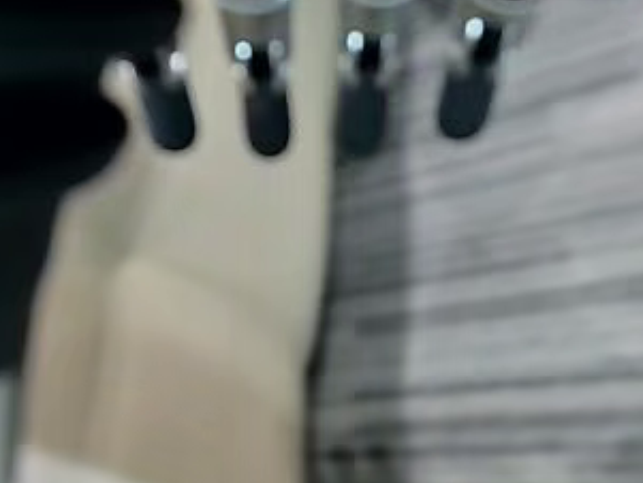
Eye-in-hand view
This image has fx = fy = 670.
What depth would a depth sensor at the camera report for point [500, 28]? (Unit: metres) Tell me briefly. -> Roughly 0.12 m from the viewpoint.
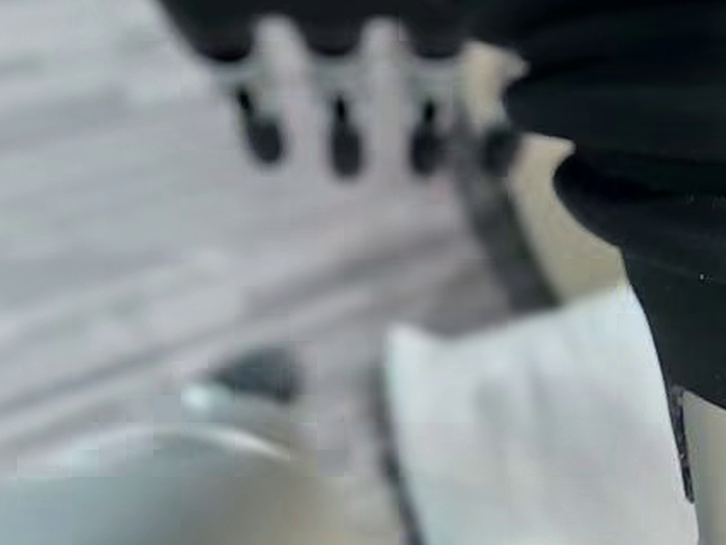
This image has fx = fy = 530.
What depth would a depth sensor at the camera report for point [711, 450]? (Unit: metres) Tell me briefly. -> Roughly 0.10 m from the viewpoint.
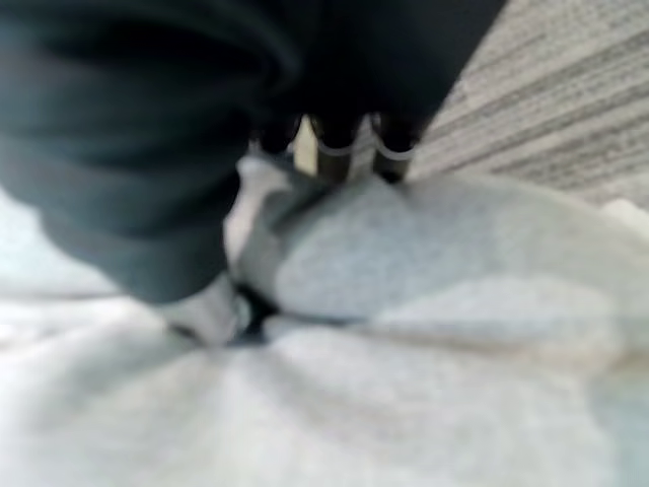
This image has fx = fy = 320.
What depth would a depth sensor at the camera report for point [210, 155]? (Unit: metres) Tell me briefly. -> Roughly 0.06 m from the viewpoint.
